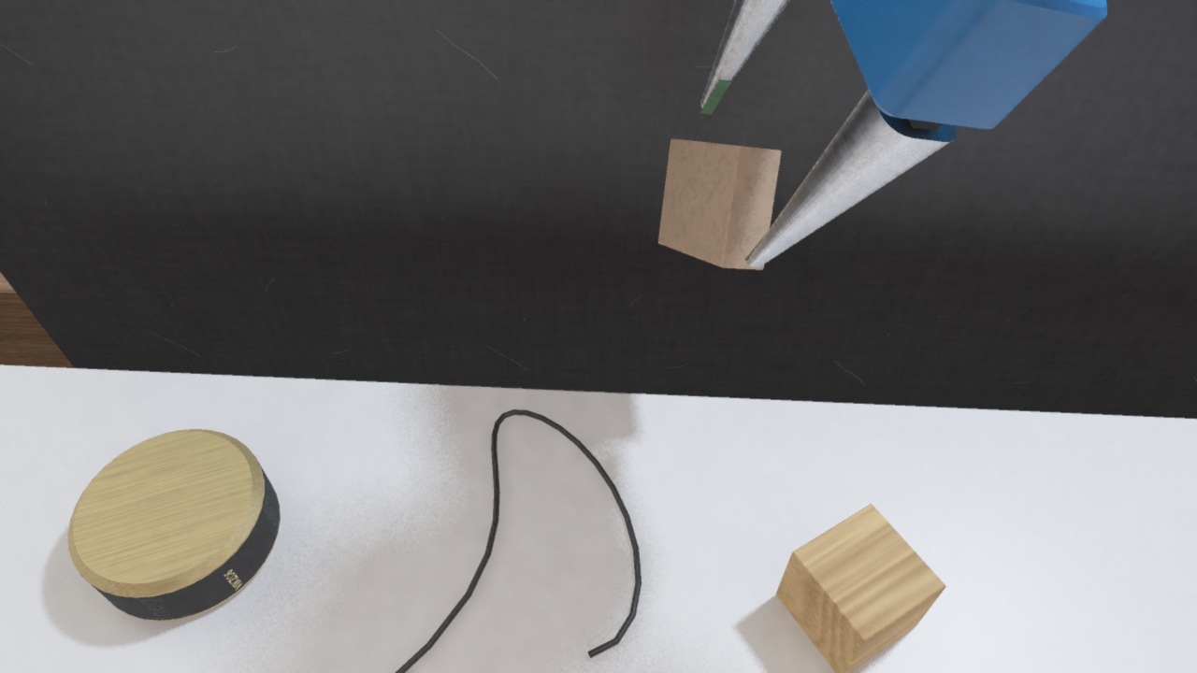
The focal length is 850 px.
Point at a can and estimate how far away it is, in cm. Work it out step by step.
Position in the image: (175, 524)
Edges: (125, 451), (224, 600)
Span in the image = sqrt((224 - 125)^2 + (600 - 451)^2) = 179 px
Physical span ≈ 8.6 cm
Depth = focal length * physical span / span in the image = 850 * 8.6 / 179 = 40.8 cm
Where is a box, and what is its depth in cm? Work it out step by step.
Position in the image: (717, 200)
Edges: (711, 263), (725, 145)
Span in the image = sqrt((725 - 711)^2 + (263 - 145)^2) = 119 px
Physical span ≈ 5.2 cm
Depth = focal length * physical span / span in the image = 850 * 5.2 / 119 = 37.1 cm
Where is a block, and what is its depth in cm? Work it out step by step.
Position in the image: (858, 589)
Edges: (803, 628), (910, 546)
Span in the image = sqrt((910 - 803)^2 + (628 - 546)^2) = 135 px
Physical span ≈ 6.0 cm
Depth = focal length * physical span / span in the image = 850 * 6.0 / 135 = 37.8 cm
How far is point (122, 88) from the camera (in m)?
0.47
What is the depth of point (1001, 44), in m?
0.24
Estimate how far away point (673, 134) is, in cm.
47.2
